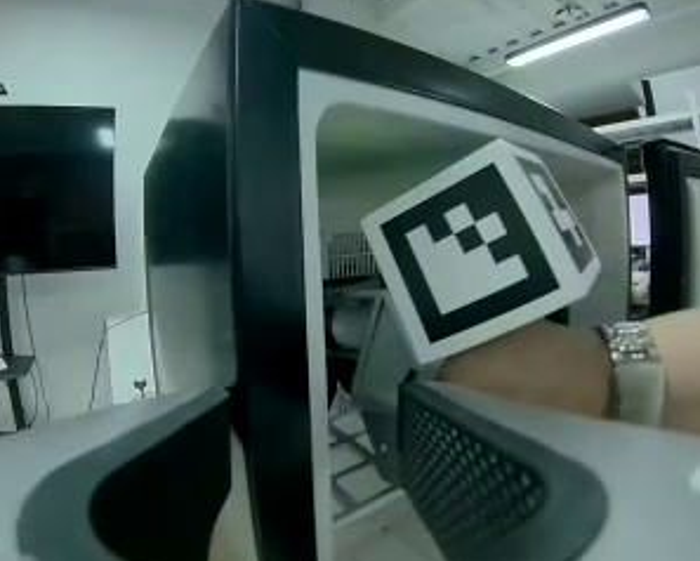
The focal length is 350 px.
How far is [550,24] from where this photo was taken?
8.115 feet

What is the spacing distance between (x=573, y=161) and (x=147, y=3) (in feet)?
8.182

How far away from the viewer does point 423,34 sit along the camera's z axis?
8.842 ft

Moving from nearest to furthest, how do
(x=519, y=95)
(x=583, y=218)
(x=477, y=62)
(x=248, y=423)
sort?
(x=248, y=423) < (x=519, y=95) < (x=583, y=218) < (x=477, y=62)

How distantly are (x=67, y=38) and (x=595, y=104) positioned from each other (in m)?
4.867

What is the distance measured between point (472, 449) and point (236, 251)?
0.075 metres

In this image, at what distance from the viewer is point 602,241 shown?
34.1 cm

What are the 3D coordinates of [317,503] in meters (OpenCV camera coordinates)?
(-0.010, 0.079, 0.119)

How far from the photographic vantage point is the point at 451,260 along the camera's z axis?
0.436 feet

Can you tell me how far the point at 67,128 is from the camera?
1.128m

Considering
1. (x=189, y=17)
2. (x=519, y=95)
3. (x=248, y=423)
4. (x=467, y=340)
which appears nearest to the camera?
(x=248, y=423)

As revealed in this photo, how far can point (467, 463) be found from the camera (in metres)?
0.075

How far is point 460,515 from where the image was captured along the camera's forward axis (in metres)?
0.077

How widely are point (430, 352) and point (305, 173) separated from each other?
3.17 inches

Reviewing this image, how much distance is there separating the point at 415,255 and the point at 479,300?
0.029 m

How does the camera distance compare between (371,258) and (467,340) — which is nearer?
(467,340)

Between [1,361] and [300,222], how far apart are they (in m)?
1.841

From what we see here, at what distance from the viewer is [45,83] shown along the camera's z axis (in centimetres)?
132.2

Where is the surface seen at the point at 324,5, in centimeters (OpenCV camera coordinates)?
(-15.1, -196.8, 208.2)

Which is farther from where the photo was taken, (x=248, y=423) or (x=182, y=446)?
(x=248, y=423)

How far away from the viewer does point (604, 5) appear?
2.101 m

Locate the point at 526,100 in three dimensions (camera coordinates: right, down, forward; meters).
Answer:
(0.106, -0.101, 0.181)

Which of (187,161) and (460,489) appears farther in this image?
(187,161)
